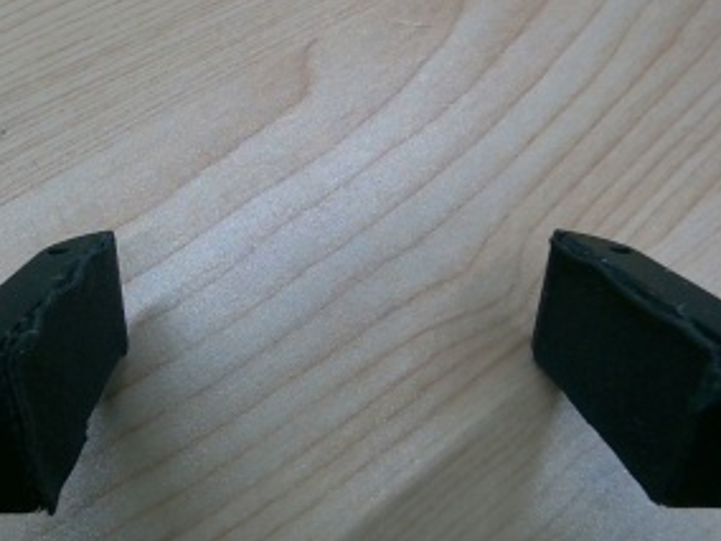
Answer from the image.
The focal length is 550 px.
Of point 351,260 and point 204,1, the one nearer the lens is point 351,260.
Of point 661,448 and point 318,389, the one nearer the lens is point 661,448.
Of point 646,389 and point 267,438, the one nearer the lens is point 646,389.
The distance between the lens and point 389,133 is 0.13 metres.
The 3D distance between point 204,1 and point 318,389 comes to 0.11 metres.
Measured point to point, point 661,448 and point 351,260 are 0.06 metres apart.
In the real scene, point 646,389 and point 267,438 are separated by 0.06 metres, point to point.
